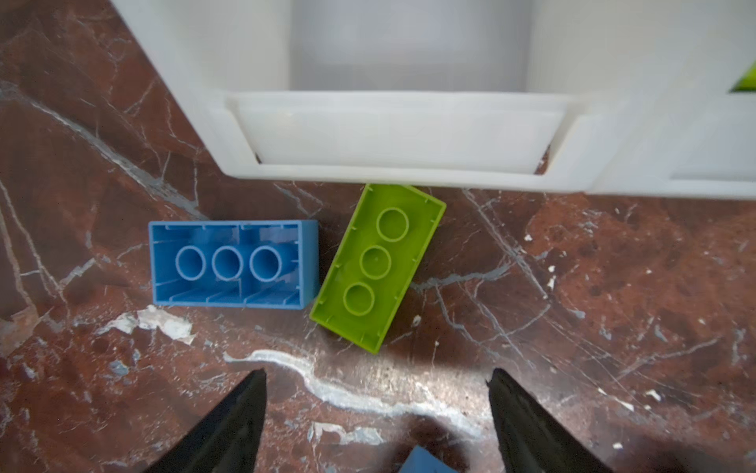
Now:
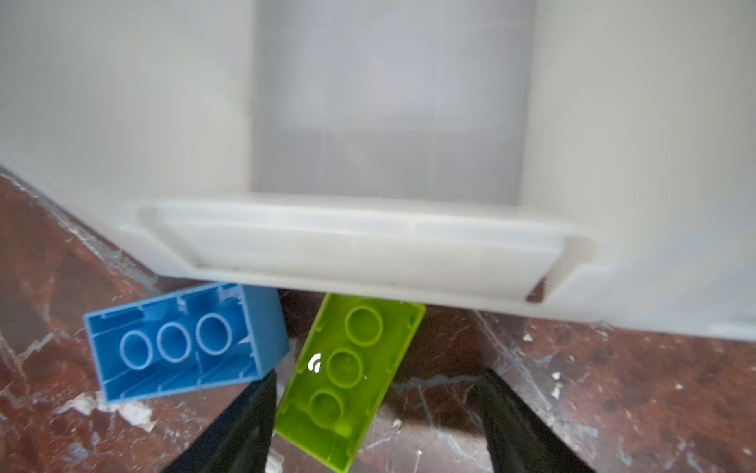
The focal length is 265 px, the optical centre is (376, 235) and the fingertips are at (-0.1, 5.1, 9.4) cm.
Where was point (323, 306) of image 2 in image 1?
[358, 206]
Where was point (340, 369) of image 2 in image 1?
[371, 266]
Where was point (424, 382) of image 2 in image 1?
[440, 281]
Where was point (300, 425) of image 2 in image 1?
[336, 315]
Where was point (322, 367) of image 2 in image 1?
[356, 262]
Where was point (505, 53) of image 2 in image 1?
out of view
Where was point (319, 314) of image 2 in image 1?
[354, 215]
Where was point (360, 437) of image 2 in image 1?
[389, 320]
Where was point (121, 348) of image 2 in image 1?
[177, 259]
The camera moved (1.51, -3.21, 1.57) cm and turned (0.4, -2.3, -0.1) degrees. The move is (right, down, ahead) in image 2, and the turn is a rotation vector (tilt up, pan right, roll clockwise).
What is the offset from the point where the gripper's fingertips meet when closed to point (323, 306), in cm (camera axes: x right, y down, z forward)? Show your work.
Same point in image 1: (358, 206)
Lens distortion: small
Without the rotation = (358, 206) rotated by (-0.4, 2.3, 0.1) degrees = (369, 208)
Parallax in y = 208 - 306 = -98 px
Pixels from centre = 208 - 235 = -27 px
Depth = (focal length × move down - pixels from centre × move ahead) / parallax = (265 × (-3.21) - (-27) × 1.57) / (-98) = (-850.65 - (-42.39)) / (-98) = -808.26 / (-98) = 8.2 cm
Right of the camera = (x - centre x) × depth / focal length = (323 - 376) × 8.2 / 265 = -1.6 cm
Down from the camera = (y - centre y) × depth / focal length = (306 - 235) × 8.2 / 265 = 2.2 cm
Offset = (right, down, depth) - fingertips = (-1.6, 2.2, 8.2) - (-0.1, 5.1, 9.4) = (-1.5, -2.9, -1.2) cm
Between the fingers? no
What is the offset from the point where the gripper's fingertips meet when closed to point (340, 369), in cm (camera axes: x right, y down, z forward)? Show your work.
Same point in image 1: (371, 266)
Lens distortion: small
Without the rotation = (371, 266) rotated by (-0.4, 2.3, 0.1) degrees = (382, 268)
Parallax in y = 268 - 369 = -101 px
Pixels from centre = 268 - 235 = 33 px
Depth = (focal length × move down - pixels from centre × move ahead) / parallax = (265 × (-3.21) - 33 × 1.57) / (-101) = (-850.65 - 51.81) / (-101) = -902.46 / (-101) = 8.9 cm
Right of the camera ≈ -1.2 cm
Down from the camera ≈ 4.2 cm
Offset = (right, down, depth) - fingertips = (-1.2, 4.2, 8.9) - (-0.1, 5.1, 9.4) = (-1.1, -0.9, -0.5) cm
Between the fingers? yes
